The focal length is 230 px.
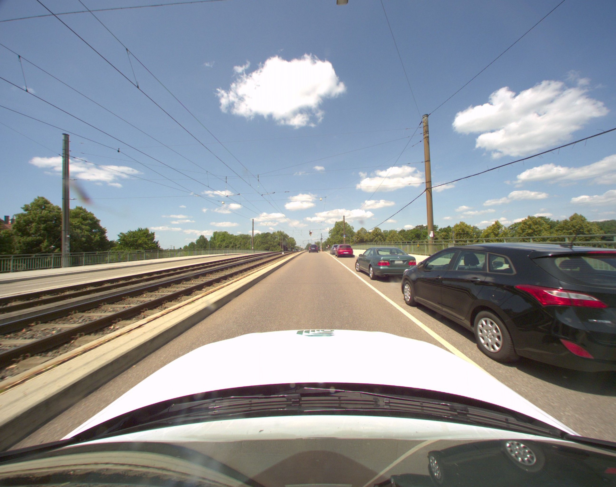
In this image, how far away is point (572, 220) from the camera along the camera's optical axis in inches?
2545

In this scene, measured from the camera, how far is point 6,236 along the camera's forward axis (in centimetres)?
3545

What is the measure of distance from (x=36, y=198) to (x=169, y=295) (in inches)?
2179

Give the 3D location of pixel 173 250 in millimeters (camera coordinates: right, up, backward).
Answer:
(-20446, -1202, -34044)

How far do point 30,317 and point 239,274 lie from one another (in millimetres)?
6819

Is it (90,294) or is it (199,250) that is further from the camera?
(199,250)

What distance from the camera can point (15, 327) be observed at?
3982 millimetres

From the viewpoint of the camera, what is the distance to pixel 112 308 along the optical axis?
5.33 m

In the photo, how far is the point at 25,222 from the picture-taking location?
36.9 m

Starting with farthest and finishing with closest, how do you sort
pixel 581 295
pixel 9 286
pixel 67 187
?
pixel 67 187, pixel 9 286, pixel 581 295

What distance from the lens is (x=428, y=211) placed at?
61.1ft

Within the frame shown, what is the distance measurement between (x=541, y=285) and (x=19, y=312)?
8.64 m

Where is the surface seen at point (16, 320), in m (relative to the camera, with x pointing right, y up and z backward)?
(-5.73, -1.51, -4.47)

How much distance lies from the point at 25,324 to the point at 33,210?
5301 cm

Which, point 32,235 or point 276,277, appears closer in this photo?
point 276,277

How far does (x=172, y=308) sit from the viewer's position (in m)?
4.87

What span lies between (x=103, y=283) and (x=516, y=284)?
12244mm

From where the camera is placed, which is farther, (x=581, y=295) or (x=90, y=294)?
(x=90, y=294)

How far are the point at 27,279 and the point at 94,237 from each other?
5751 centimetres

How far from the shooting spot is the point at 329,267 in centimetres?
1461

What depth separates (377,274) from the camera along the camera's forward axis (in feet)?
29.5

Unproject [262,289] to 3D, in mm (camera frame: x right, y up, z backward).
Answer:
(-1686, -1570, -7705)

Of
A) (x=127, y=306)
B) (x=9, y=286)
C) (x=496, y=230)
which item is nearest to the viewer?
(x=127, y=306)
